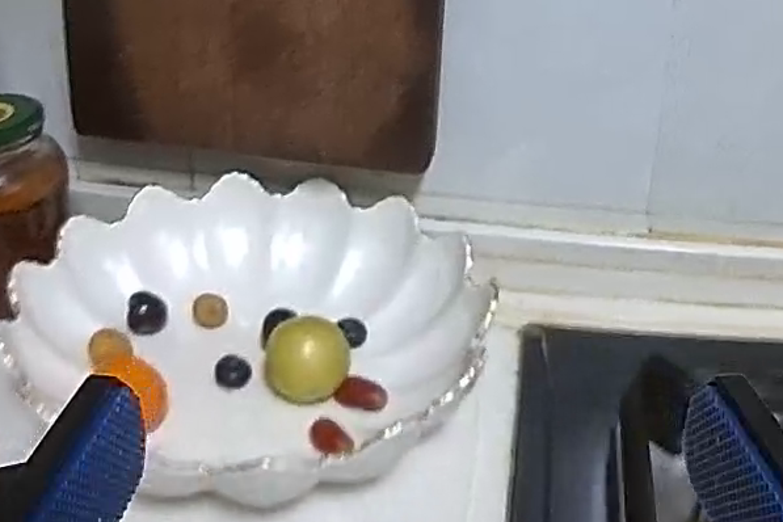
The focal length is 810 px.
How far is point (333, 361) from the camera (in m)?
0.429
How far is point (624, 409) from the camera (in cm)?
40.6
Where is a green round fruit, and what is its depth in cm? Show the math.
Position in the image: (304, 357)
Opposite edges: (306, 315), (306, 403)
Span in pixels = 403 - 315 = 88 px
True span ≈ 4.9 cm
Depth = focal length * true span / span in pixels = 810 * 4.9 / 88 = 45.1 cm
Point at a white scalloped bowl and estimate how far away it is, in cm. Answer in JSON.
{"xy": [304, 251], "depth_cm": 55.4}
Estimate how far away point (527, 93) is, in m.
0.531
